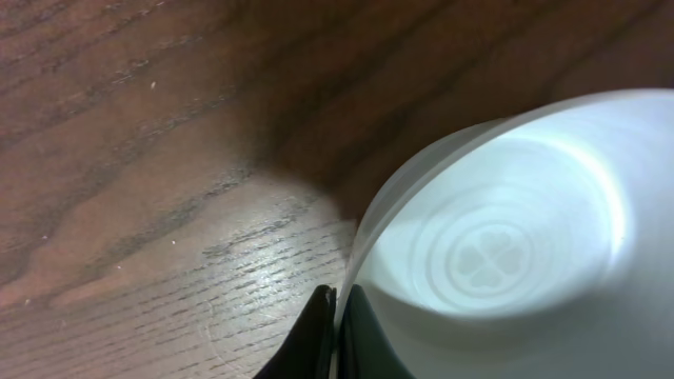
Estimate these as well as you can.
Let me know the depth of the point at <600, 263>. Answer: 0.121 m
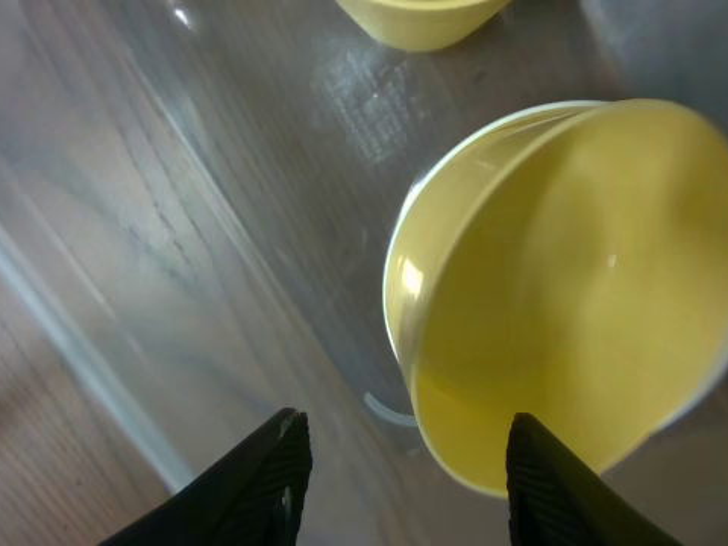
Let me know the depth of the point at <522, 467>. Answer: 0.086 m
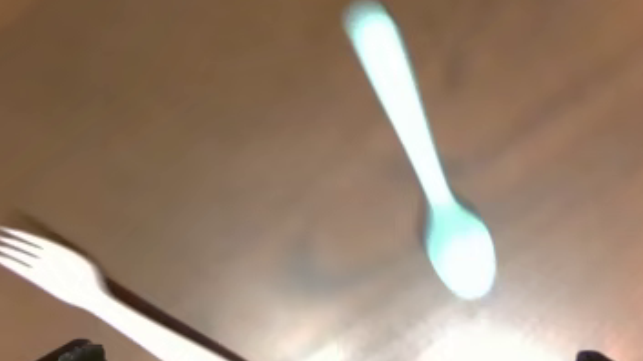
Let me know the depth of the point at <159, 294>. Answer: 0.317 m
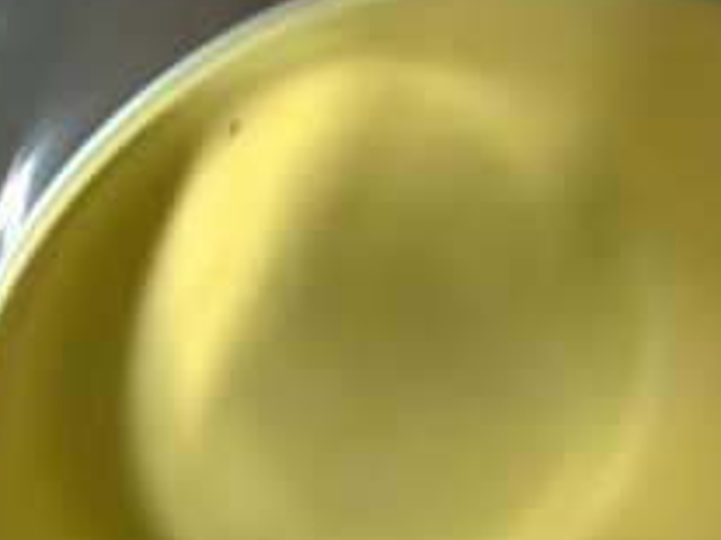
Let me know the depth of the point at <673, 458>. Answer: 0.186 m
